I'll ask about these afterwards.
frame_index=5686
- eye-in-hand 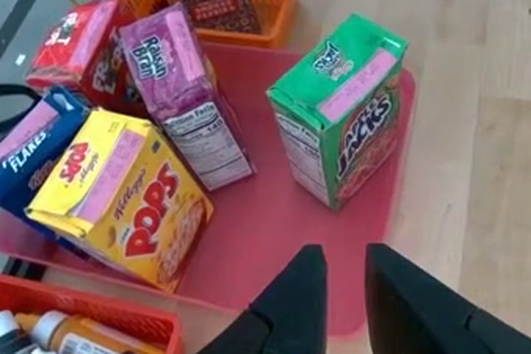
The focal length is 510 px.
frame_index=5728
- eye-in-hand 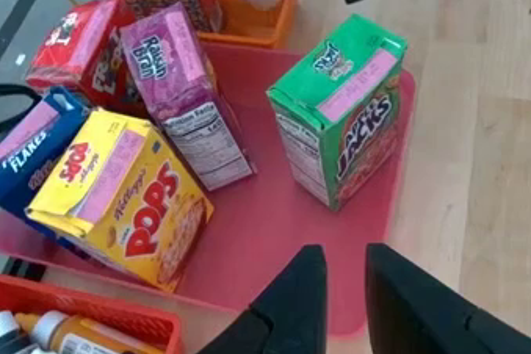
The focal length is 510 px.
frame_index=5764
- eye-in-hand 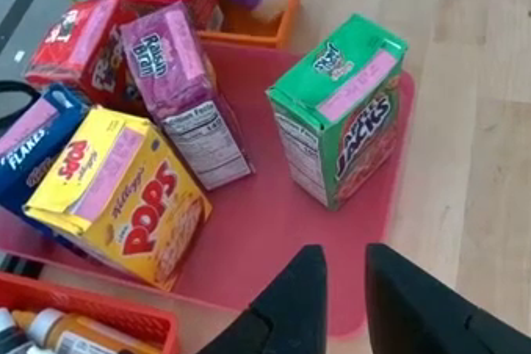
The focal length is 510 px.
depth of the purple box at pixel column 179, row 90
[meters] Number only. 0.286
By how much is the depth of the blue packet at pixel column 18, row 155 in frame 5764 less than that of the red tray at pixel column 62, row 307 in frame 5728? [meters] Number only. 0.059
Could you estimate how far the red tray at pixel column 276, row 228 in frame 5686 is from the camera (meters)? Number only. 0.374
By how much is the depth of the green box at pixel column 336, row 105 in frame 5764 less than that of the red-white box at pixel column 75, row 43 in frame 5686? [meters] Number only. 0.042
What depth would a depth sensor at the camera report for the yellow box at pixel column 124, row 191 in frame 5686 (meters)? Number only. 0.274
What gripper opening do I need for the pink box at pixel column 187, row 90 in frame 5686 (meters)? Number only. 0.040
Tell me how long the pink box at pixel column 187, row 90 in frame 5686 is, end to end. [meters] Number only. 0.131
